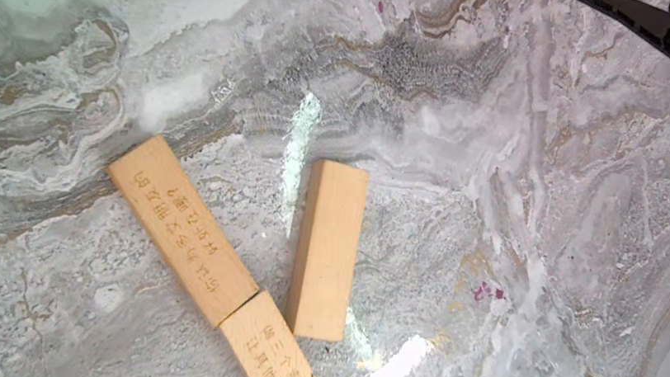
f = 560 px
(1) How wide is the slanted wood block at (336, 185), for grasping purposes? Answer in inches. Round it.
Solution: 1 inch
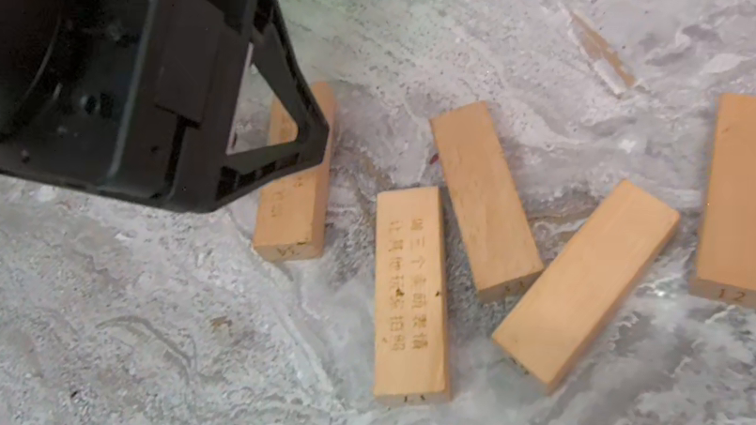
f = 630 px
(2) How wide is the plain wood block at (588, 280), for grasping purposes? Answer in inches. Round it.
Solution: 1 inch
